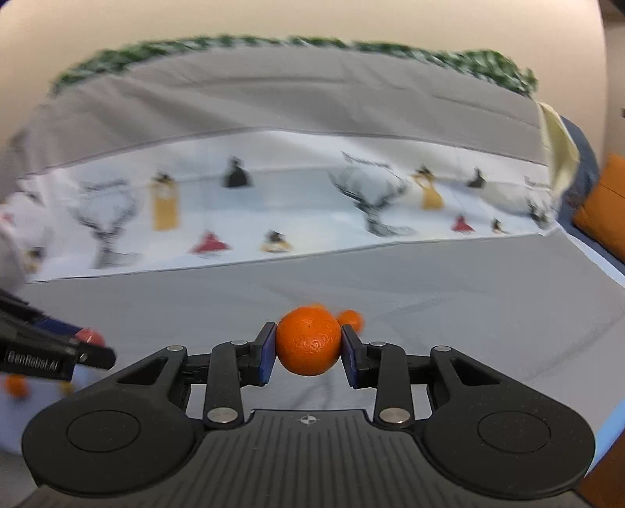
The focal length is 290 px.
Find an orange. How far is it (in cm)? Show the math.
Location: (309, 341)
Edge pixels: (308, 306), (308, 376)
Size in pixels = 376 - 306 = 70 px
True size: about 3.2 cm
Depth = focal length * true size / size in pixels = 290 * 3.2 / 70 = 13.3 cm
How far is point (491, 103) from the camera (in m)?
0.64
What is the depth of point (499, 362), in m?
0.32
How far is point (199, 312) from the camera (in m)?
0.42
